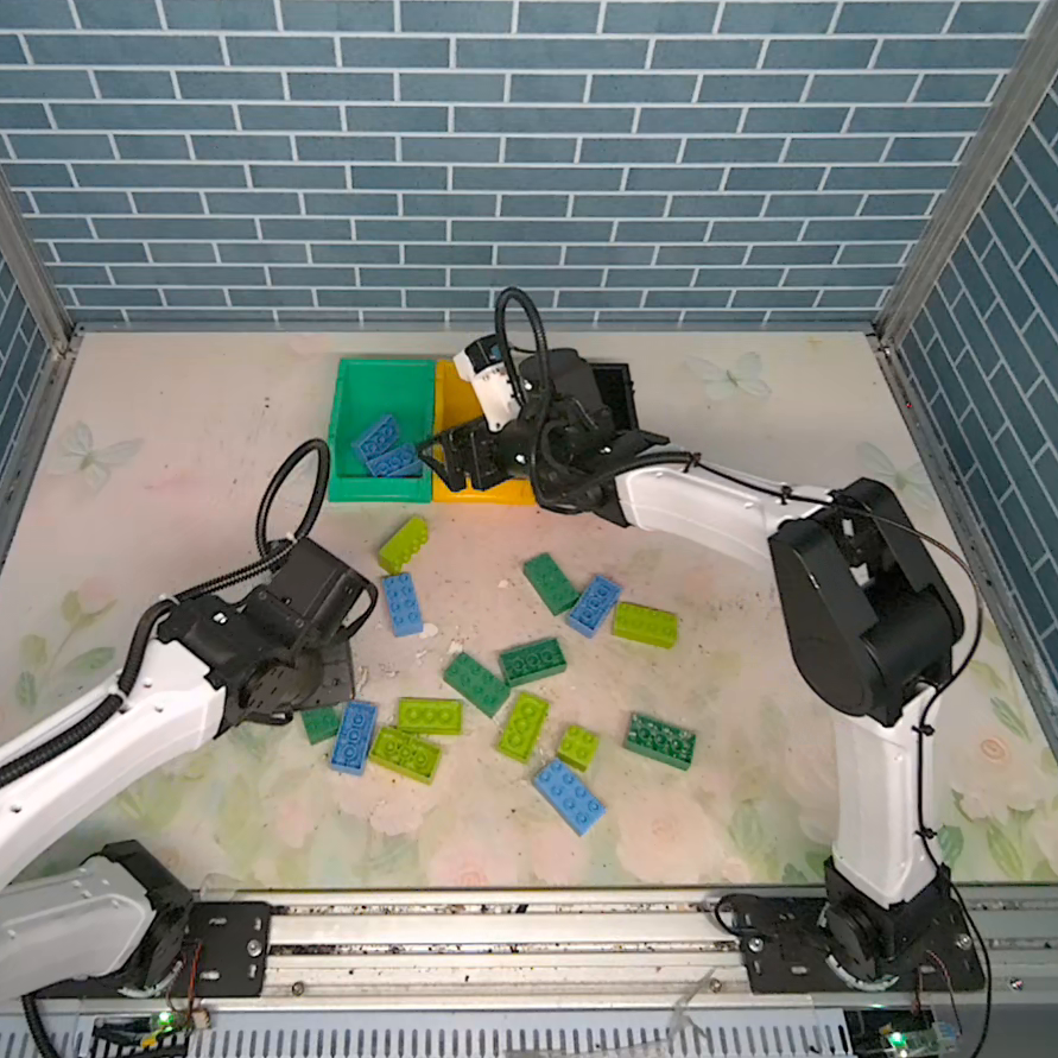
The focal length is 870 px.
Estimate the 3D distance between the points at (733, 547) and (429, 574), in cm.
44.5
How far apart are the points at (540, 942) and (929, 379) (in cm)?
88.2
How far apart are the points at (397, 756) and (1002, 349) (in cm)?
84.2
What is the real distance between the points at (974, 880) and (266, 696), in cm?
67.4
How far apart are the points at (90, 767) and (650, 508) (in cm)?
43.3
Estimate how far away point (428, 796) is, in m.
0.841
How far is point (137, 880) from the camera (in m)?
0.653
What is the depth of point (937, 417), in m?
1.190
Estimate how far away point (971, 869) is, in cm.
80.0
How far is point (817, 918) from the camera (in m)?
0.765
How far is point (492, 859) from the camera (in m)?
0.805
